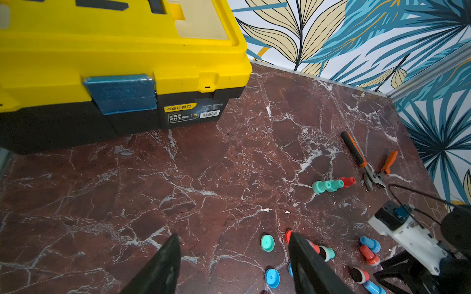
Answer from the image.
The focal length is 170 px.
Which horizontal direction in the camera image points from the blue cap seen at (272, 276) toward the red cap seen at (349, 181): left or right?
Right.
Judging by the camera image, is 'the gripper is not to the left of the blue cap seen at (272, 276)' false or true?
False.
